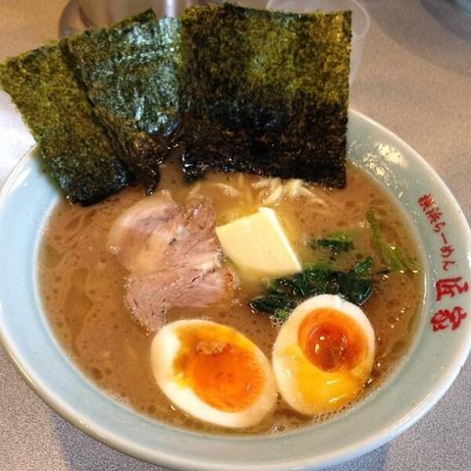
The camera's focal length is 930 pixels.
physical length of the soft-boiled egg seen at (213, 373) = 5.8 cm
the egg white seen at (188, 395) camera range = 38.8 cm
object width the pale yellow butter = 3.2 cm
